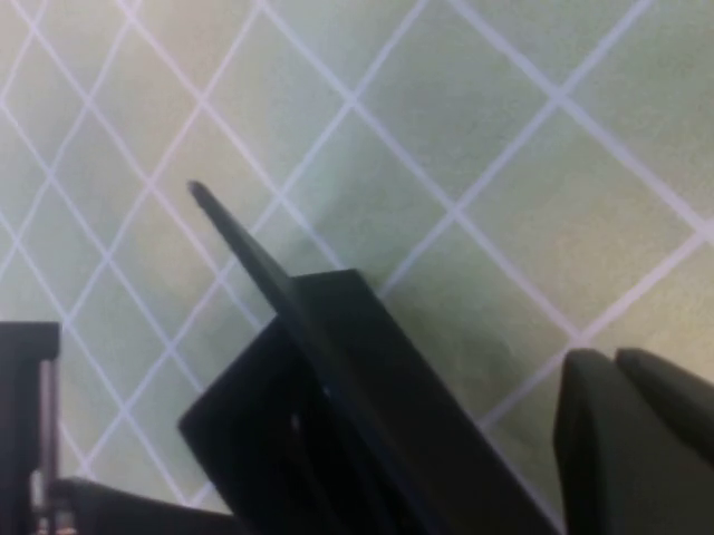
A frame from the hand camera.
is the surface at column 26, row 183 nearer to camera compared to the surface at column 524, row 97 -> no
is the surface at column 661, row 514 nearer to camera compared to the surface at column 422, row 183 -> yes
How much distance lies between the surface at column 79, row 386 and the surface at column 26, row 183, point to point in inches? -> 3.6 in
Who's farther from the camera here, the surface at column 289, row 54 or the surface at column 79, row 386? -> the surface at column 79, row 386
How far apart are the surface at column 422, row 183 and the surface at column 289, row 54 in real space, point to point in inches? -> 2.5 in
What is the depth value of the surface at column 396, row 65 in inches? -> 7.6 in
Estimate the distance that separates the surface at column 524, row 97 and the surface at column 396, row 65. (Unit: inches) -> 1.6 in
